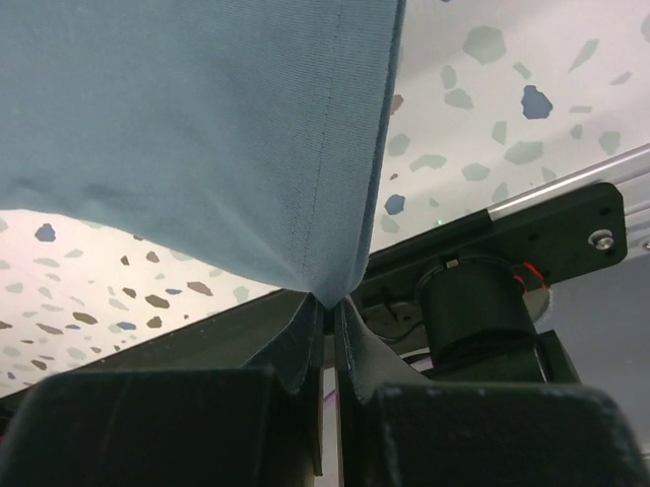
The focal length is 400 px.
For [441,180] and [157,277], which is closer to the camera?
[441,180]

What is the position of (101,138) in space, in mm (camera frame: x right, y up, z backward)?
(-119, 57, -203)

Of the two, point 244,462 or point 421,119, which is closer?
point 244,462

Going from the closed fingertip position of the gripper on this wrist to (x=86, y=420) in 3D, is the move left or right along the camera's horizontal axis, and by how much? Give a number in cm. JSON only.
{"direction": "left", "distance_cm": 1.8}

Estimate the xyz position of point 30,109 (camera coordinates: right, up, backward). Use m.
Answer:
(-0.147, 0.069, -0.192)

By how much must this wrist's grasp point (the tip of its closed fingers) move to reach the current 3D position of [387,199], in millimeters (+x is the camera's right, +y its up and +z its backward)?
(34, 48, -89)

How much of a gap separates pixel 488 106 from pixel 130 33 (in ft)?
0.546

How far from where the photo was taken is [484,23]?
0.555 feet

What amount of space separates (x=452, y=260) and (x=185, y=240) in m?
0.168

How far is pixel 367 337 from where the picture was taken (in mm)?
97

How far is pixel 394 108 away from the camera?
0.197 metres

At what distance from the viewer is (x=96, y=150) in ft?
0.677

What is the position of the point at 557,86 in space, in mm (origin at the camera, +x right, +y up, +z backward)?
(107, 78, -189)

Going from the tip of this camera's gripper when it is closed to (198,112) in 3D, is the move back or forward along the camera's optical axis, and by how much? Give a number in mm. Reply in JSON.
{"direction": "forward", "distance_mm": 36}

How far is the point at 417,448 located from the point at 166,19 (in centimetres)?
18.8

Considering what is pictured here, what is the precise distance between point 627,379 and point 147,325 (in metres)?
0.458

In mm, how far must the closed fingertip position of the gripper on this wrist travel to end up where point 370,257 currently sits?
128

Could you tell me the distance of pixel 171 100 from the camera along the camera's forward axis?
0.613ft

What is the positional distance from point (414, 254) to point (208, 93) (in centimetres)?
15.9

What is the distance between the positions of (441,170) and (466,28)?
7.4 cm

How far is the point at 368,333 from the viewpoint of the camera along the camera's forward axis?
0.327 feet

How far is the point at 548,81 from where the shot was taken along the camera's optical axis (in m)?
0.187

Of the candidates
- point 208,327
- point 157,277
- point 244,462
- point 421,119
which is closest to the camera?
point 244,462

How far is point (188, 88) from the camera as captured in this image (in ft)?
0.590

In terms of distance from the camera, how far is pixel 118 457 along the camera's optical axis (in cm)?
2.9

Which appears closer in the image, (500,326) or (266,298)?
(500,326)

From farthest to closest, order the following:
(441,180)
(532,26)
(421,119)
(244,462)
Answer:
(441,180) → (421,119) → (532,26) → (244,462)
